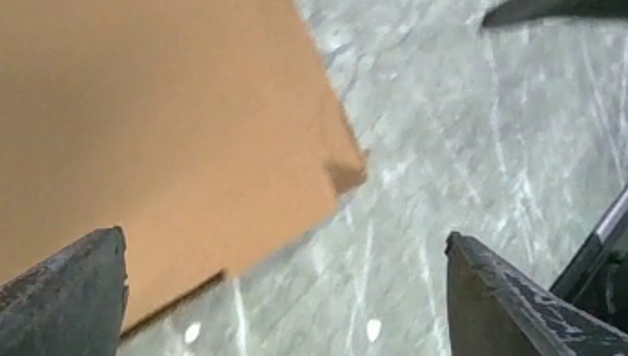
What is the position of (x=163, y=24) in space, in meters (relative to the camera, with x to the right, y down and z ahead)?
(-0.052, -0.053, 0.270)

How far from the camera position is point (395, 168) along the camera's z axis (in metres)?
0.433

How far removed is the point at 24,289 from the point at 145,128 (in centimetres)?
15.4

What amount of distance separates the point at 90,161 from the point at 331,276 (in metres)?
0.174

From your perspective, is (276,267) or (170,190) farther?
(276,267)

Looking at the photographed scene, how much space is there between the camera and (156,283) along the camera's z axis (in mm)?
254

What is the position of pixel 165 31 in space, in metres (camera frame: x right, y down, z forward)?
(-0.051, -0.050, 0.270)

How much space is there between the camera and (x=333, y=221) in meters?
0.398

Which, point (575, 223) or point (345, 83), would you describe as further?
point (575, 223)

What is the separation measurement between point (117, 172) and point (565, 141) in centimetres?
38.5

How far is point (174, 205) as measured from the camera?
0.262 metres

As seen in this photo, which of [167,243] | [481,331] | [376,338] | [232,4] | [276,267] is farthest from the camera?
[376,338]

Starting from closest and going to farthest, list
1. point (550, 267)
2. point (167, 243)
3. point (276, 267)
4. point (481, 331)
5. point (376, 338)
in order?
point (481, 331) → point (167, 243) → point (276, 267) → point (376, 338) → point (550, 267)

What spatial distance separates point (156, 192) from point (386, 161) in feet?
0.639

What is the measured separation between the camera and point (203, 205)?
26.9cm

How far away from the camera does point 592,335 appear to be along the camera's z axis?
0.313ft

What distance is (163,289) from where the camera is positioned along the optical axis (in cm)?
25.5

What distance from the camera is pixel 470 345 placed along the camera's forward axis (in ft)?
0.401

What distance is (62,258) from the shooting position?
124 mm

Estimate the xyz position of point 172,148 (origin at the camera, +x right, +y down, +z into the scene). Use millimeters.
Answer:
(-47, -10, 265)

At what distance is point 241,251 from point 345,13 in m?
0.194

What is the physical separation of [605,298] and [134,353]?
0.334 meters

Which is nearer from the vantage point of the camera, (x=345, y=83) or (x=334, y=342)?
(x=334, y=342)
